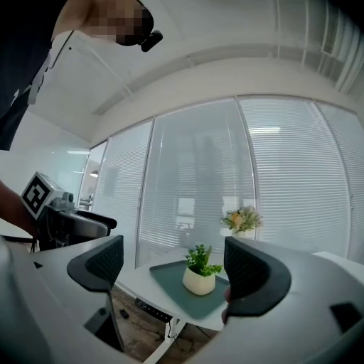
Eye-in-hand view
Assess if the dark green tray @ (x=167, y=275) is at a larger distance from the camera than the surface at (x=262, y=123). Answer yes or no.
Answer: No.
Assess if the surface at (x=203, y=115) is at a larger distance from the camera than the cream pot @ (x=199, y=276). Answer yes or no.
Answer: Yes.
Assess if the surface at (x=121, y=119) is at a larger distance from the camera than the surface at (x=165, y=151). Answer yes or no.
Answer: Yes.
Assess if the surface at (x=242, y=196) is at a larger distance from the camera than the surface at (x=92, y=152). Answer yes or no.
Answer: No.
